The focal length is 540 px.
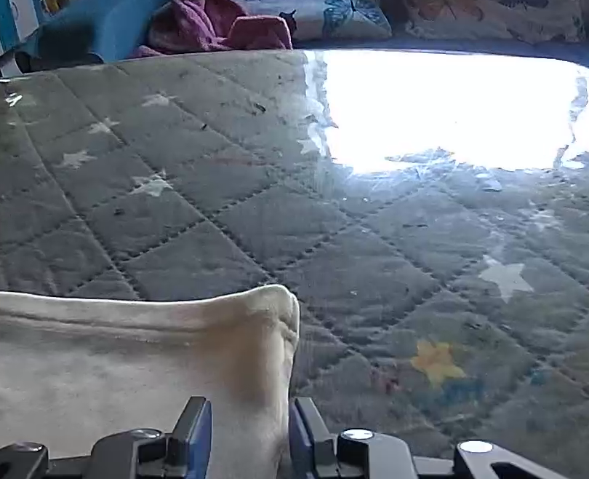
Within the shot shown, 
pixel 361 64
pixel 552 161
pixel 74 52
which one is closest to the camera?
pixel 552 161

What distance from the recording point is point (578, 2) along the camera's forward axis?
1447 mm

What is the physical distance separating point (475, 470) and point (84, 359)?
164 millimetres

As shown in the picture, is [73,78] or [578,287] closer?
[578,287]

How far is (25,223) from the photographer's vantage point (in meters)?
0.287

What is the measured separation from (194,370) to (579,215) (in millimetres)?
214

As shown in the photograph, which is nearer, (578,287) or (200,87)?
(578,287)

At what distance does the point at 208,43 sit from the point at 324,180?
1.106 metres

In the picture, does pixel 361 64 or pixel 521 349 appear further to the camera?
pixel 361 64

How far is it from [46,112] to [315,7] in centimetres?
118.1

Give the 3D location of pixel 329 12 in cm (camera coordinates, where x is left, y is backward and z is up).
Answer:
(-10.7, -141.9, 63.5)

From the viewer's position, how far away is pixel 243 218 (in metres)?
0.274

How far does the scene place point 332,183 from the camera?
29.5cm

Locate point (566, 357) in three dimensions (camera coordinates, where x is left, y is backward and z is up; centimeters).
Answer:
(-11.1, -19.5, -4.5)

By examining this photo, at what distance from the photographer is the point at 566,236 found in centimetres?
25.1

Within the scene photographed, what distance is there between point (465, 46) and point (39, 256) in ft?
4.715

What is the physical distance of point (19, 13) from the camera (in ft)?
9.337

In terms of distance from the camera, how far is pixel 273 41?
4.207 ft

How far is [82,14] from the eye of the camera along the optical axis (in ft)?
3.871

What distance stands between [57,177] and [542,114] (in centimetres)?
33.6

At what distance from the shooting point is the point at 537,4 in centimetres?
145.0

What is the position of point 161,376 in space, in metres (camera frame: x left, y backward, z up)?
(0.048, -0.189, -0.050)

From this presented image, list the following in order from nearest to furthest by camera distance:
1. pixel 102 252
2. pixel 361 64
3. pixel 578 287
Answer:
pixel 578 287 → pixel 102 252 → pixel 361 64
